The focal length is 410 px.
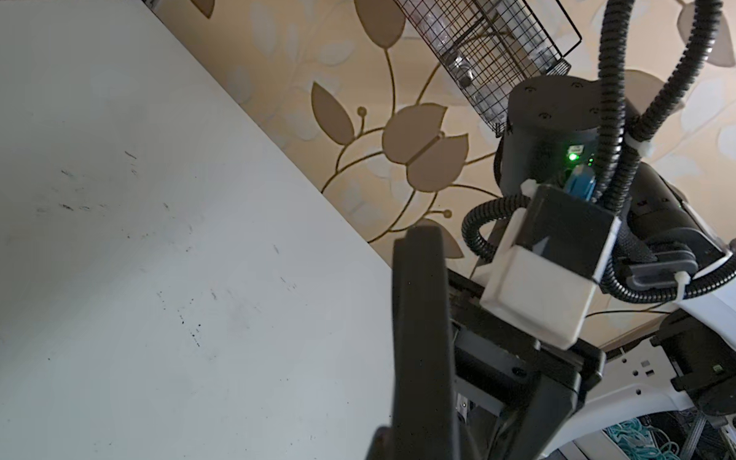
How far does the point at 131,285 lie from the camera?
0.434 m

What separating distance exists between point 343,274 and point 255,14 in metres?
0.423

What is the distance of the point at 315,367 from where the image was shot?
0.531m

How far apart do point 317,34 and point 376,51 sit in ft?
0.330

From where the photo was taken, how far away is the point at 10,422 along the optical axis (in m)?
0.329

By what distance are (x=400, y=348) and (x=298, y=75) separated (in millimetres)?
706

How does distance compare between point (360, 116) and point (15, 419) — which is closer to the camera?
point (15, 419)

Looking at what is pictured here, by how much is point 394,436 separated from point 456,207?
702 millimetres

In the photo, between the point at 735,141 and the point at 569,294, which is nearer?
the point at 569,294

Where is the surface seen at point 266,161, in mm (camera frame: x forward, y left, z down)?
(672, 153, -102)

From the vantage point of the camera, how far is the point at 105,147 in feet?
1.615

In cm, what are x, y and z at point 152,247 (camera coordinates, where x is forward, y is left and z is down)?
(46.7, 22.1, 1.7)

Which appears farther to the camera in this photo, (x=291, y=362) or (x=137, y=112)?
(x=137, y=112)

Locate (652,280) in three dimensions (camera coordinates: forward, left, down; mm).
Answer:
(235, -178, 30)

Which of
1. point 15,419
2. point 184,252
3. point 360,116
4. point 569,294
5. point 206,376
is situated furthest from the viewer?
point 360,116

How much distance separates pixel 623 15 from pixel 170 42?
68.0 cm

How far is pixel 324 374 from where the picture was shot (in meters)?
0.535

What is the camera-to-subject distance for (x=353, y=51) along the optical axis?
67.4 cm

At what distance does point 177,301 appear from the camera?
456 mm

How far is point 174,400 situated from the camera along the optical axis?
0.407 meters

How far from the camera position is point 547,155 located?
7.98 inches

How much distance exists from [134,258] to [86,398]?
131mm

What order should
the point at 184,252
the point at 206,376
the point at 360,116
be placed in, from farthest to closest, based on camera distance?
the point at 360,116
the point at 184,252
the point at 206,376
